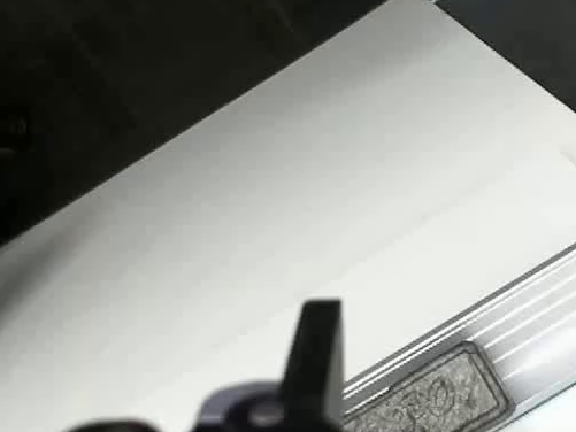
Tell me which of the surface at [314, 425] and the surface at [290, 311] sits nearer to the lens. the surface at [314, 425]
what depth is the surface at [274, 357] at approximately 0.773 metres
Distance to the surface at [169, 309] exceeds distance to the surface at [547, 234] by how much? approximately 0.316 metres
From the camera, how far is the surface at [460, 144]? approximately 0.924 metres
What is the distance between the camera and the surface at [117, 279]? approximately 1.184 metres
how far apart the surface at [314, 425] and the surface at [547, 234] approximately 0.606 metres
